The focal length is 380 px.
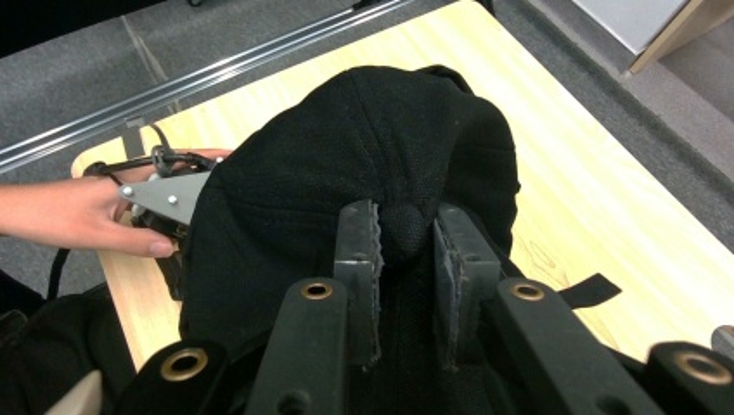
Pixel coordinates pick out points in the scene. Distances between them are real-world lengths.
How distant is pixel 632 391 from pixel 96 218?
361 millimetres

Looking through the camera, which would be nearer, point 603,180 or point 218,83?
point 603,180

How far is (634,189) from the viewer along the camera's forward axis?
0.448 metres

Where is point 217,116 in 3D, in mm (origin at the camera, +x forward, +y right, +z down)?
(468, -185, -115)

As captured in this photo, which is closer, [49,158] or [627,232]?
[627,232]

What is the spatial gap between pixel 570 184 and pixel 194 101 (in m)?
1.172

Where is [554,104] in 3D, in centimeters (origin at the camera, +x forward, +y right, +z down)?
(49.6, 25.2, -13.8)

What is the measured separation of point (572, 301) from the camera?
0.383m

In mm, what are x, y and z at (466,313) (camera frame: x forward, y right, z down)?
(81, 22, 23)

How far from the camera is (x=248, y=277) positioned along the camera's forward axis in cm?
13.2

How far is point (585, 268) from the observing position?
40.3 cm

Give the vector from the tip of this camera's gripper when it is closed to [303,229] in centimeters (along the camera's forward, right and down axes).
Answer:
(1.2, -2.9, -0.1)

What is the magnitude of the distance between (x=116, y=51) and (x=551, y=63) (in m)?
1.560

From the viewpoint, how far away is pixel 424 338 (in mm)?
95

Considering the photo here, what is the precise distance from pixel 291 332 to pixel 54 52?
1.737 meters

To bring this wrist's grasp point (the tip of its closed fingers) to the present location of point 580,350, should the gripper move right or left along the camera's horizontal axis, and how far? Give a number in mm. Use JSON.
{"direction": "right", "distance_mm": 23}

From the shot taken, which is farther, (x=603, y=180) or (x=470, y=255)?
(x=603, y=180)

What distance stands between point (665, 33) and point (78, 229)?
1.590 metres

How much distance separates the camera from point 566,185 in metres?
0.446

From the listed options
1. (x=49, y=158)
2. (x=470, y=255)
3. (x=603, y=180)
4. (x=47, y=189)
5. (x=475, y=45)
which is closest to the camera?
(x=470, y=255)

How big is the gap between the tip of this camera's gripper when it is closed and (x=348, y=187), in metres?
0.021

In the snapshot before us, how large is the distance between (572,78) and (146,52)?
1519mm

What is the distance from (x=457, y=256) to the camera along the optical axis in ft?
0.269

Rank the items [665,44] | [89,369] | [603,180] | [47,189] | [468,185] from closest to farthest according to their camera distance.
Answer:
[468,185] < [47,189] < [89,369] < [603,180] < [665,44]

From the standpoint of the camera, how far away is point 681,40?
1.319 metres

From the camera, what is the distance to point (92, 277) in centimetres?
103.0

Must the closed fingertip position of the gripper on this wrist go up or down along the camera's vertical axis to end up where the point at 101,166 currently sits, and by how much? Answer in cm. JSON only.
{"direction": "up", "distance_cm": 4.3}
